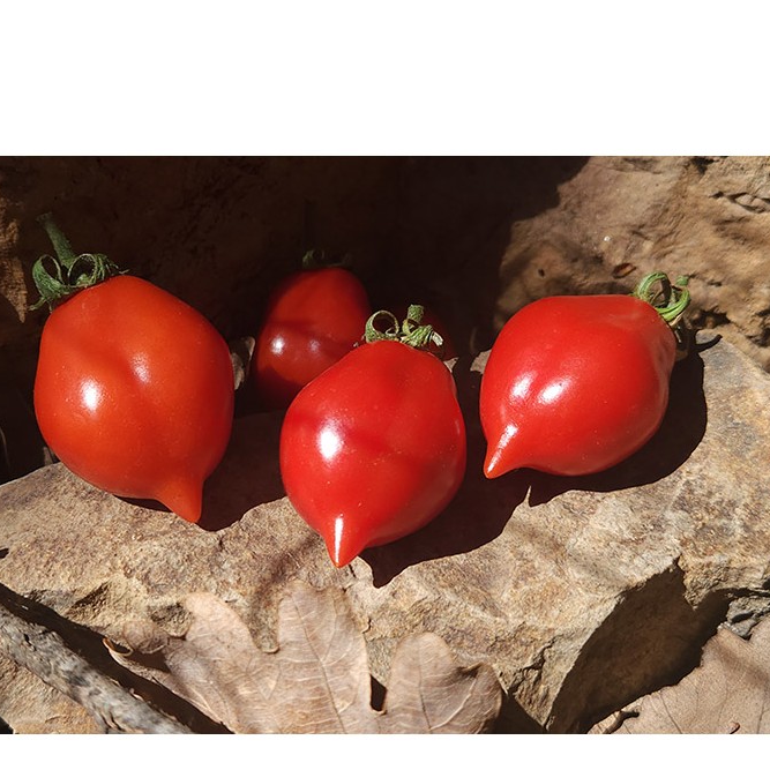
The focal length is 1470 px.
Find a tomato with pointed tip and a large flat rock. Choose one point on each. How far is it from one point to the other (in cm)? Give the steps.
Tomato with pointed tip: pixel (373, 447), depth ≈ 36.3 cm
Large flat rock: pixel (481, 561), depth ≈ 38.0 cm
Gap across the image ≈ 4.1 cm
Depth gap = 38.0 - 36.3 = 1.7 cm
Total distance = √(gap across the image² + depth gap²) = √(4.1² + 1.7²) = 4.4 cm
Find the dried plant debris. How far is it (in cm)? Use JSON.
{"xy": [309, 672], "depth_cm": 36.2}
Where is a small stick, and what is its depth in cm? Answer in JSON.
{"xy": [50, 660], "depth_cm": 36.4}
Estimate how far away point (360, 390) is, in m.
0.370
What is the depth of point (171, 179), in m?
0.414
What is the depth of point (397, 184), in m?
0.466
